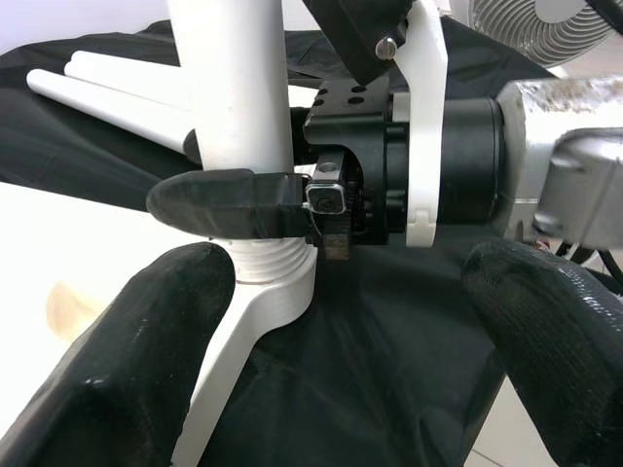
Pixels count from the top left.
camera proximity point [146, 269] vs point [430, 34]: point [146, 269]
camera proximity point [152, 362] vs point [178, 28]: point [152, 362]
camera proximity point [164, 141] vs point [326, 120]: point [326, 120]
